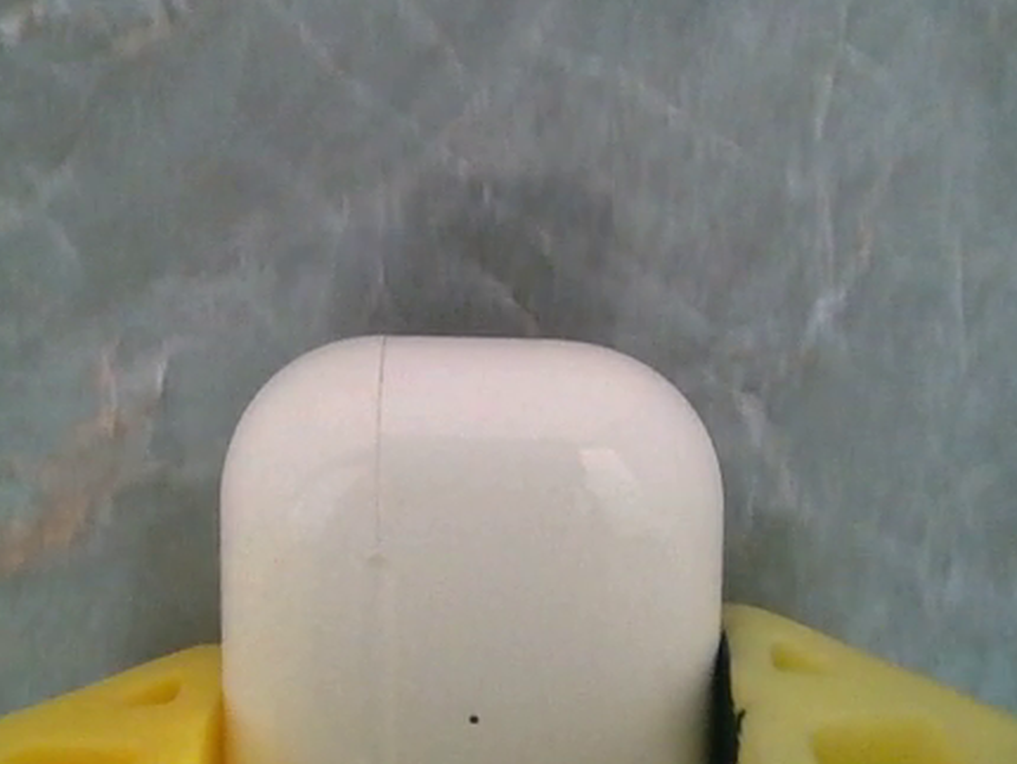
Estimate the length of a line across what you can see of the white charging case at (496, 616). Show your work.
Physical size ≈ 4.1 cm
Endpoints: (223, 616), (717, 616)
Size in the image = 717 - 223 = 494 px
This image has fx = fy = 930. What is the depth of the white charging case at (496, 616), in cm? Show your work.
Depth = focal length * physical size / size in the image = 930 * 4.1 / 494 = 7.7 cm
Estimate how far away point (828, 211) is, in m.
0.092
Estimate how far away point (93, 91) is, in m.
0.093
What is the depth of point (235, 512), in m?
0.077
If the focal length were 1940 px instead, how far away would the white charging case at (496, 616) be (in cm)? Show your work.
Depth = focal length * physical size / size in the image = 1940 * 4.1 / 494 = 16.1 cm
